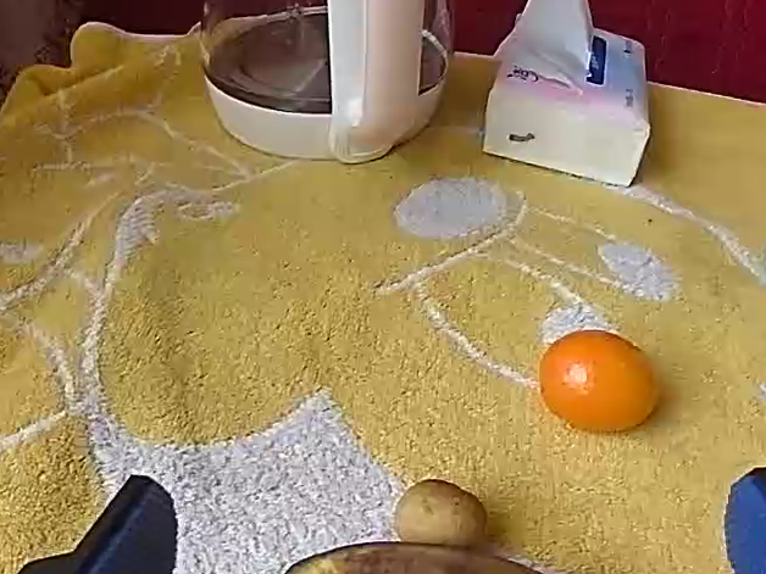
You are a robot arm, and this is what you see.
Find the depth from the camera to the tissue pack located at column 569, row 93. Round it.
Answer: Approximately 41 cm.
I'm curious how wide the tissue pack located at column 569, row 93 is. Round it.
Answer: My estimate is 9 cm.
